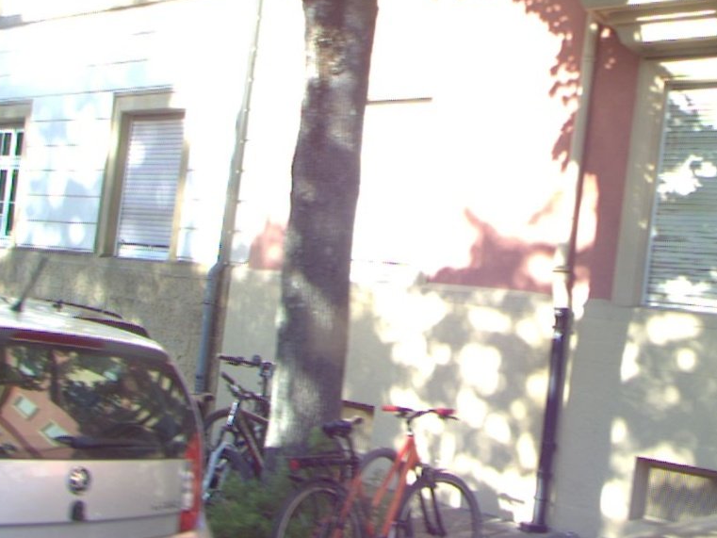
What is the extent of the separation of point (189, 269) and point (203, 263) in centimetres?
19

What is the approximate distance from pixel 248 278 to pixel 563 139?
3.81 m

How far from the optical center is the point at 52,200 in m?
12.7

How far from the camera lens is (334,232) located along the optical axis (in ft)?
18.0

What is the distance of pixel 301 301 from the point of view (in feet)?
18.0

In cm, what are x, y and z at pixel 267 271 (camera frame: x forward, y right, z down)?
(995, -94, 3)

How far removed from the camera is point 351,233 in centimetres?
562

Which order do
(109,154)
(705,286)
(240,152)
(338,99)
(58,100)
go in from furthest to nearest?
(58,100)
(109,154)
(240,152)
(705,286)
(338,99)

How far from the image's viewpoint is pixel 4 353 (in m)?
3.27

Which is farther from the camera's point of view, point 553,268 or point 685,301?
point 553,268

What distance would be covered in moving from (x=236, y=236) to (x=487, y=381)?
362 centimetres

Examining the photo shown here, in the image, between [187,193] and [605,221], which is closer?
[605,221]

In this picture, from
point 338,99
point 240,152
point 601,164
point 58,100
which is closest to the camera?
point 338,99

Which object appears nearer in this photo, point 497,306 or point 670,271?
point 670,271

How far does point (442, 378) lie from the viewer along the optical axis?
8330mm

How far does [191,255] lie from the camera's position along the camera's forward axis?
10.8 meters

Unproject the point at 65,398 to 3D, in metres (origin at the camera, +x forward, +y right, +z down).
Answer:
(3.27, -1.00, 0.43)

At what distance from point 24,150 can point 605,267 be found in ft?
29.2

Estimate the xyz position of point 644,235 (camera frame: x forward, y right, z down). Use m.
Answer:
(7.29, 2.30, -0.27)

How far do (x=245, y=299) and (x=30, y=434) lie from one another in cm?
571

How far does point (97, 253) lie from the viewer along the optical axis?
12.0 metres

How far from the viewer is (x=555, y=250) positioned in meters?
7.76

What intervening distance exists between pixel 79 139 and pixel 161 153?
4.71ft
